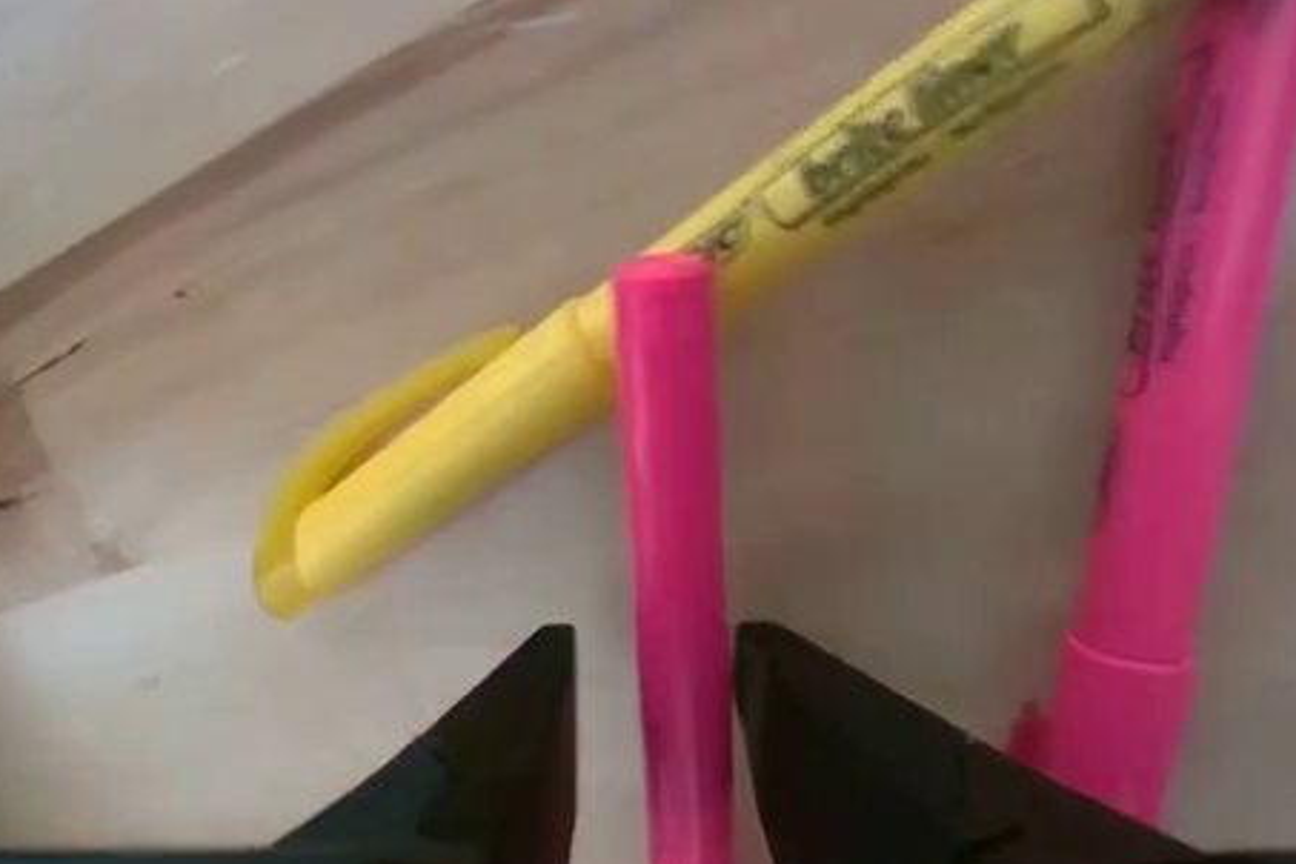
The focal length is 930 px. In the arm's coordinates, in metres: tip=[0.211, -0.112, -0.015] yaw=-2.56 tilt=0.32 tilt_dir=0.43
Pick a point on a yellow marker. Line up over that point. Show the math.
Yellow marker: pixel (490, 427)
Going straight down, the gripper lands at: (667, 673)
Gap right in the image: about -0.018 m
Gap up in the image: about 0.030 m
Image right, in the arm's axes = (cos(yaw), sin(yaw)) = (cos(-2.56), sin(-2.56)) = (-0.836, -0.549)
Image up, in the arm's axes = (-sin(yaw), cos(yaw)) = (0.549, -0.836)
Move = gap right * image right + gap up * image up = -0.018 * (-0.836, -0.549) + 0.030 * (0.549, -0.836) = (0.032, -0.015) m
Goal = tip + move = (0.211, -0.112) + (0.032, -0.015) = (0.243, -0.127) m
Length of the move = sqrt(0.032^2 + (-0.015)^2) = 0.035 m
Already lined up (within 0.02 m)? 0.035 >= 0.02, so no
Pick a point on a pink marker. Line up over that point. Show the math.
Pink marker: pixel (668, 565)
Going straight down, the gripper lands at: (667, 673)
Gap right in the image: about 0.003 m
Gap up in the image: about 0.019 m
Image right, in the arm's axes = (cos(yaw), sin(yaw)) = (cos(-2.56), sin(-2.56)) = (-0.836, -0.549)
Image up, in the arm's axes = (-sin(yaw), cos(yaw)) = (0.549, -0.836)
Move = gap right * image right + gap up * image up = 0.003 * (-0.836, -0.549) + 0.019 * (0.549, -0.836) = (0.008, -0.018) m
Goal = tip + move = (0.211, -0.112) + (0.008, -0.018) = (0.219, -0.130) m
Length of the move = sqrt(0.008^2 + (-0.018)^2) = 0.01970 m
Already lined up (within 0.02 m)? 0.01970 < 0.02, so yes
